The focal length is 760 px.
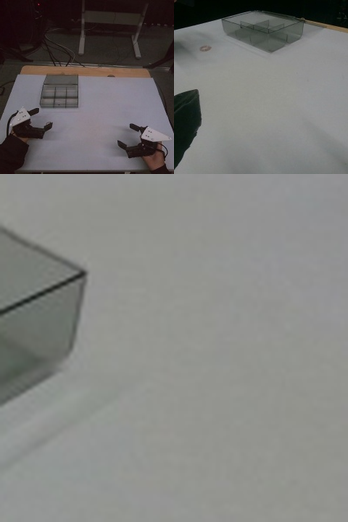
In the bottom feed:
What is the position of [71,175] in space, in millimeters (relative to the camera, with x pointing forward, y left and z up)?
(443, 61, 100)

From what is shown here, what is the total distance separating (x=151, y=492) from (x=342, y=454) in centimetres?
7.6

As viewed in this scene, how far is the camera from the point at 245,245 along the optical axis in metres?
0.41

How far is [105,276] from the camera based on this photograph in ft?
1.16

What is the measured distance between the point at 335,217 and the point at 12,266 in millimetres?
239

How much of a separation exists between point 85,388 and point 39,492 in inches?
2.28

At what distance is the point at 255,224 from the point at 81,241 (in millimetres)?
104

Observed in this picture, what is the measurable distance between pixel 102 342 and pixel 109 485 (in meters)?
0.08

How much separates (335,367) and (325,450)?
5.7 cm

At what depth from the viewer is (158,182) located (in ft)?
1.50

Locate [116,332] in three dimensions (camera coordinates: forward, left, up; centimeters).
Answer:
(31.7, 2.5, 0.6)

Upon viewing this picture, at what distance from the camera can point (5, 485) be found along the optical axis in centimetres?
23.1

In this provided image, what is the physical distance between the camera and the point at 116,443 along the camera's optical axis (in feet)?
0.85

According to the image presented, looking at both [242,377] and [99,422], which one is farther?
[242,377]

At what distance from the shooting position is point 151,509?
0.24 m

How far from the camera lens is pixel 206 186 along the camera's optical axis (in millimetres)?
463

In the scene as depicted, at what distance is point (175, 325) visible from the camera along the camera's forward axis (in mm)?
331

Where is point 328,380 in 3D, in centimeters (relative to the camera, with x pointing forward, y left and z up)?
(31.9, -6.0, -1.4)

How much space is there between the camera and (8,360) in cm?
24.7
